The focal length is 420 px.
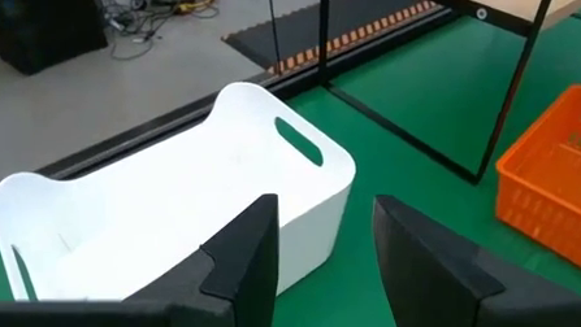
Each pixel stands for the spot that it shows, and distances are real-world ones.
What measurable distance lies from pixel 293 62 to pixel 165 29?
0.928 m

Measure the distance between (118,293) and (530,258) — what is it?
11.30 inches

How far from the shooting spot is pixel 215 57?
2.285 metres

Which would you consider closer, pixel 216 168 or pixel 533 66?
pixel 216 168

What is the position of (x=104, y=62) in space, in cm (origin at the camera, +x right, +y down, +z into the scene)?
(-102.9, -55.8, 228.8)

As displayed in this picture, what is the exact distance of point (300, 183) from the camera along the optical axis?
0.325m

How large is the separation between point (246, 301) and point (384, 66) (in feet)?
1.513

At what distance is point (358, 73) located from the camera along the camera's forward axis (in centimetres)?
48.3

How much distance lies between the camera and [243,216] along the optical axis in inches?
3.56

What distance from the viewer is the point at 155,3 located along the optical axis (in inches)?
110.82

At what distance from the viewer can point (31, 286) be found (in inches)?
9.70

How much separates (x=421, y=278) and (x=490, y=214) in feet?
0.940

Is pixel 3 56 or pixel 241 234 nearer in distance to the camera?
pixel 241 234

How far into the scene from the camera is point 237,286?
0.062m

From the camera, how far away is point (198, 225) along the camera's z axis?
1.066 feet

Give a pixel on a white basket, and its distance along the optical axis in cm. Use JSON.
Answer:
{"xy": [168, 209], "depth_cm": 33.7}

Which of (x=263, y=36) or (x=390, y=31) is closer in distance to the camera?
(x=390, y=31)

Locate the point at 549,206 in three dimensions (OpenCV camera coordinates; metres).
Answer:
(0.170, 0.028, 0.277)
